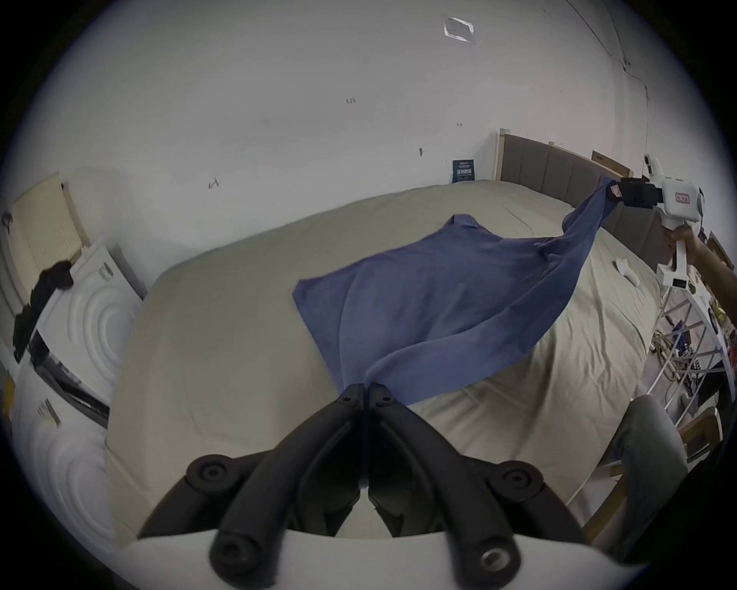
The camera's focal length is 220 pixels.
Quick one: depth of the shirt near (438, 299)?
The depth is 407mm.

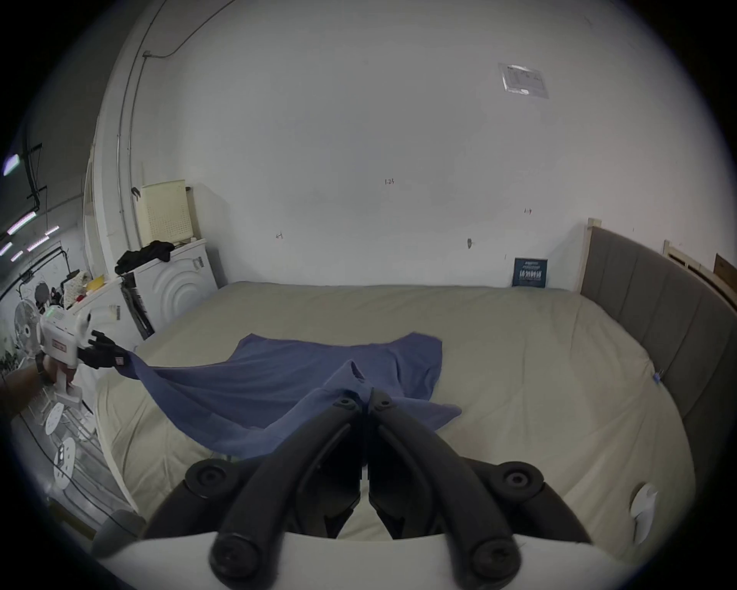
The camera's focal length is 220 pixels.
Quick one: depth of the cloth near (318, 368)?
The depth is 500mm.

